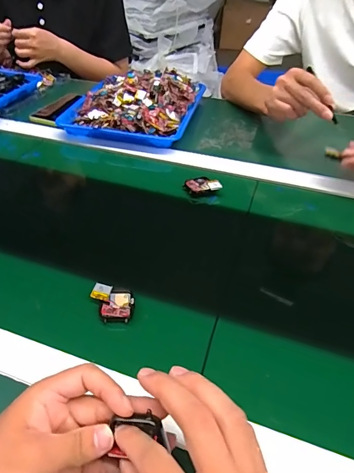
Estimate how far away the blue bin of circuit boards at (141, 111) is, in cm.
78.9
